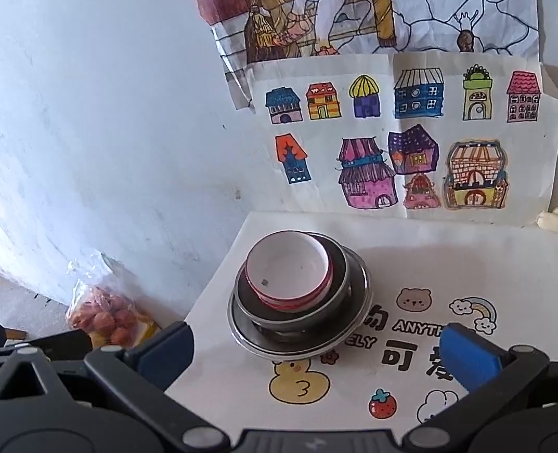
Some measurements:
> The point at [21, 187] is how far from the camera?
97.7cm
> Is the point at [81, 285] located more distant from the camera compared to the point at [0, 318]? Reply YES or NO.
NO
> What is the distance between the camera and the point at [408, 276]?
42.2cm
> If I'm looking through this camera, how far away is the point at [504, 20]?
28.6cm
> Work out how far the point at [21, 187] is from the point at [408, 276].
109.9cm
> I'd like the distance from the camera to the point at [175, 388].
39.9cm
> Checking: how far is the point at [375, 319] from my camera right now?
39.5cm
